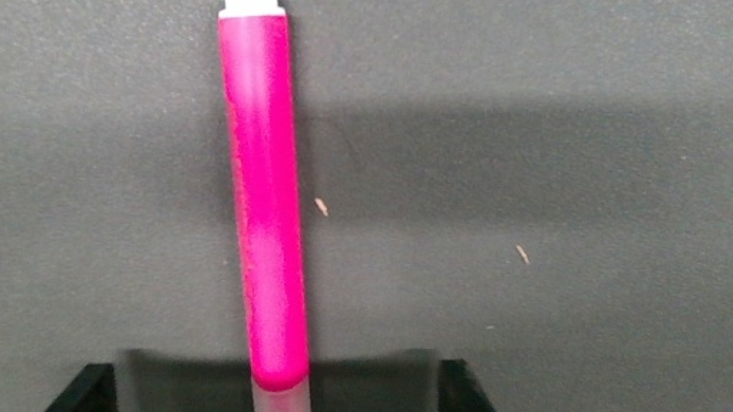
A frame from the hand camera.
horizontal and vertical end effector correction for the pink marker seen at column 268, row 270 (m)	0.001 left, 0.044 up
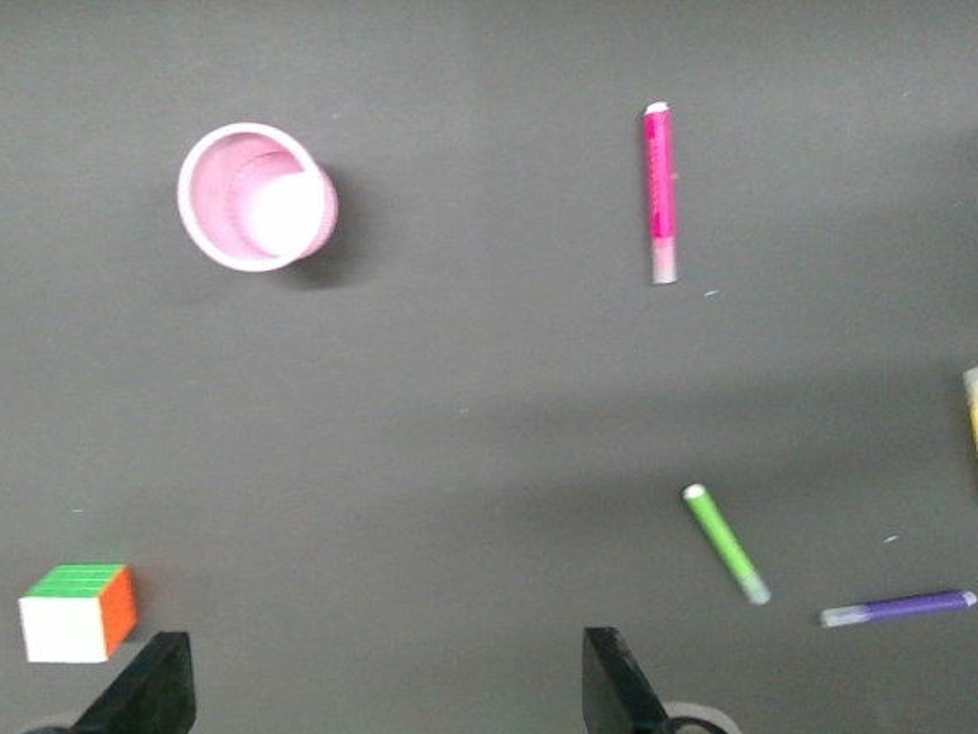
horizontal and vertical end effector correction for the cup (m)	0.125 left, 0.204 up
